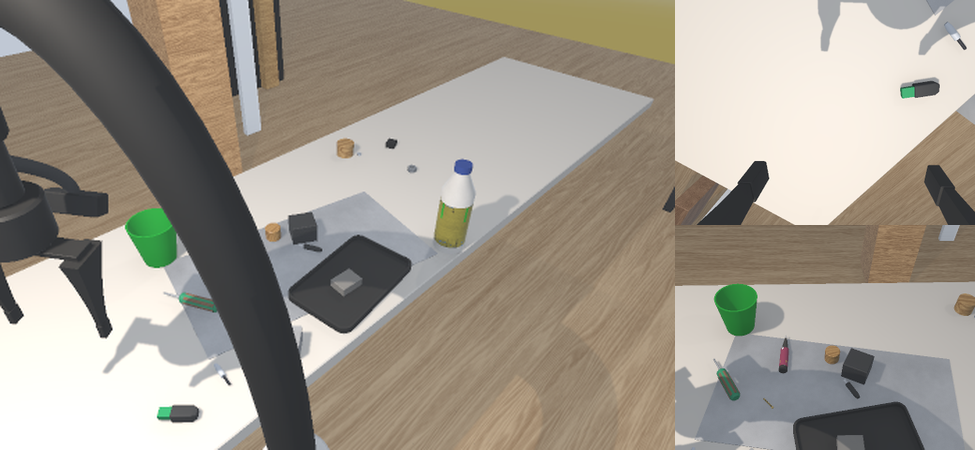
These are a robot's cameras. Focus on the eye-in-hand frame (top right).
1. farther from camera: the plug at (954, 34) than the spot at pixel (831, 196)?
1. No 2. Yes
1
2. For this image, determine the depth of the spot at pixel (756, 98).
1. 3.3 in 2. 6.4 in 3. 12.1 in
3
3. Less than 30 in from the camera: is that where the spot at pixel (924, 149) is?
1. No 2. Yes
1
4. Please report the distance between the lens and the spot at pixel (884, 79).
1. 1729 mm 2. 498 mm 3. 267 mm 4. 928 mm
3
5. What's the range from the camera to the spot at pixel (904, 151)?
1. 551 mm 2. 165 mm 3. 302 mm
3
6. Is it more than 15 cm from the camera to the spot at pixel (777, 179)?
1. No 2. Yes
2
